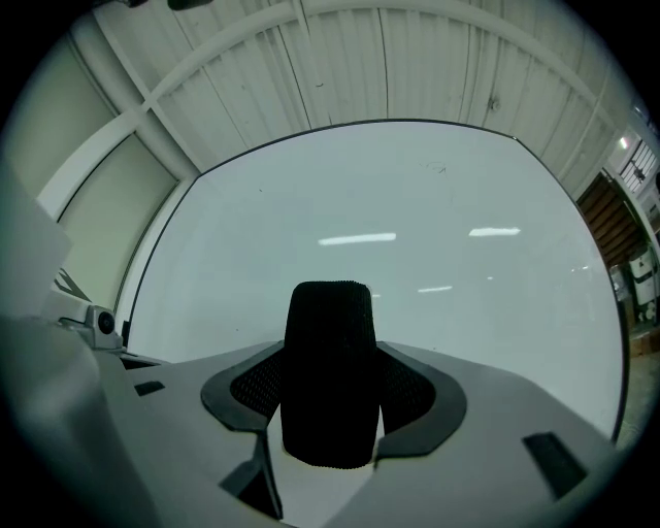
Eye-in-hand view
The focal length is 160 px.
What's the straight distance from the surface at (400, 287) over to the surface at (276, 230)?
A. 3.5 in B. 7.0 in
B.

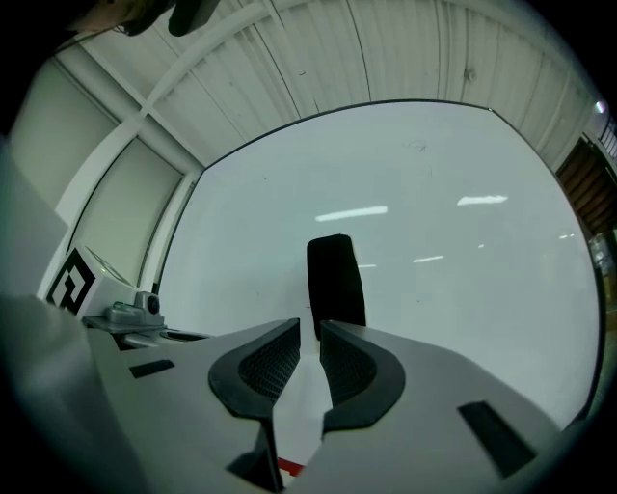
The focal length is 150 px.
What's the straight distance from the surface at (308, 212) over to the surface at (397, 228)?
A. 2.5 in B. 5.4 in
B.

